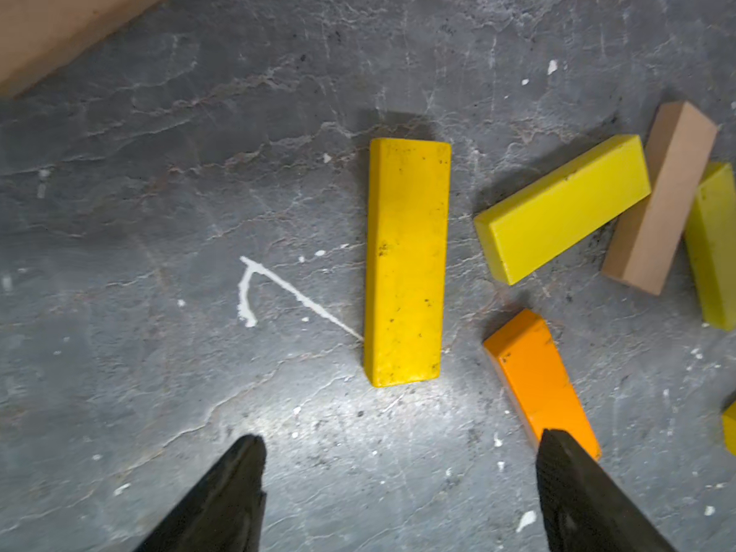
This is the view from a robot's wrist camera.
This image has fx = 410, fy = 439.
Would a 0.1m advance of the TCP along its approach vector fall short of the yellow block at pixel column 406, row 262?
nope

